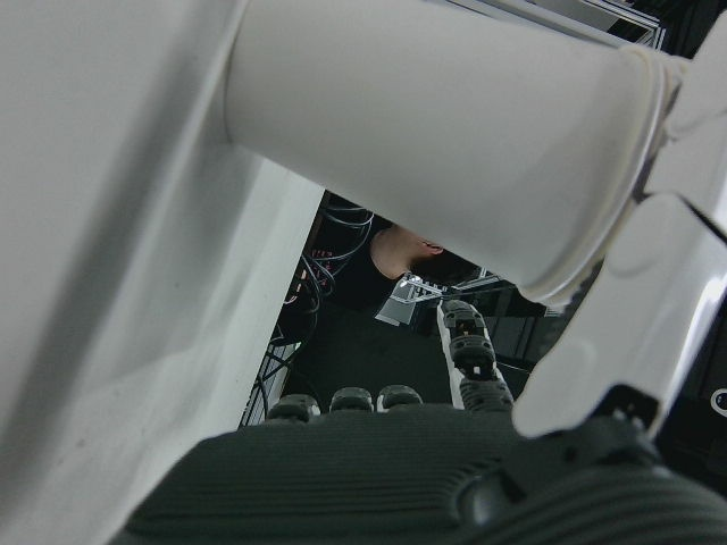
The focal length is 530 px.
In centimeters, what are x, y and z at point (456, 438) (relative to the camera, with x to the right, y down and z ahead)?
(1.5, 2.7, 8.7)

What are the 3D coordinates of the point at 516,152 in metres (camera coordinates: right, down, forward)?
(0.037, -0.030, 0.128)

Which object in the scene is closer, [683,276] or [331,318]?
[683,276]

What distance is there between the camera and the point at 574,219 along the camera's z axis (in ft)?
0.43

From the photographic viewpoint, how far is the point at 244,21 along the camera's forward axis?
0.14 meters

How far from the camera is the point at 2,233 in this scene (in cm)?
7.4

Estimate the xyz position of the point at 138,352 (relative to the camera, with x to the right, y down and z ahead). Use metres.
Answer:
(-0.064, 0.021, 0.148)

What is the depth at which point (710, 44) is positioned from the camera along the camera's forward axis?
96mm

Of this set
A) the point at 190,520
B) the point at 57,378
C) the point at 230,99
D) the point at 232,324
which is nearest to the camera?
the point at 190,520

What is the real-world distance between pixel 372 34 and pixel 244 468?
10.6 cm

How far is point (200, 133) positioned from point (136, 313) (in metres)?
0.05

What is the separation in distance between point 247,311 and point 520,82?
22.4 cm

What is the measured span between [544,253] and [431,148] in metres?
0.04

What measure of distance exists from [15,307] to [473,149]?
10.1 cm

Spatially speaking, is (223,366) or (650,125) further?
(223,366)

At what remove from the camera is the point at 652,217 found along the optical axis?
0.08 metres

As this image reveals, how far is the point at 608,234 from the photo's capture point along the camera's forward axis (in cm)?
13.0

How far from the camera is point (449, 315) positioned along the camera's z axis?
0.20 meters

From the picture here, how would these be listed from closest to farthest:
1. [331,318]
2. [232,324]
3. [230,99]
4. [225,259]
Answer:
[230,99] → [225,259] → [232,324] → [331,318]

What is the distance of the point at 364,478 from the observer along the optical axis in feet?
0.26

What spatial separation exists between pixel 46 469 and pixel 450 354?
118mm

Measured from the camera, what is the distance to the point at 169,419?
213mm

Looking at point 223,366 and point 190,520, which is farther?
point 223,366
